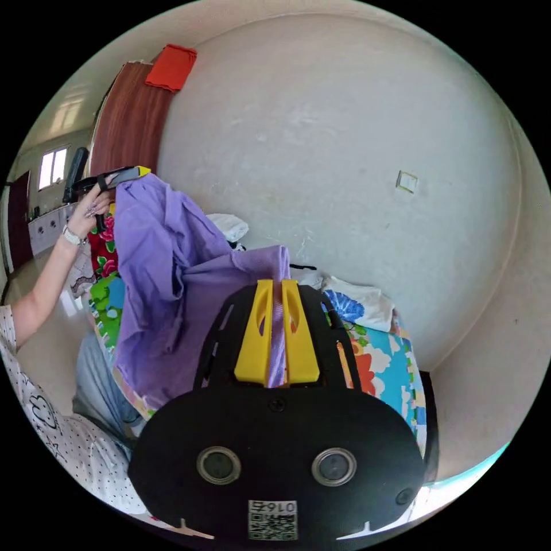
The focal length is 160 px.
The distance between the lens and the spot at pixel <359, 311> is 28 inches.
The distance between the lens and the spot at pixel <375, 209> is 31 inches.
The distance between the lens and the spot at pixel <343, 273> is 40 inches.
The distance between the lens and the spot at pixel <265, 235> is 44 inches.
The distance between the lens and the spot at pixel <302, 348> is 3 inches.
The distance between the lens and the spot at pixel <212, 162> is 40 inches.
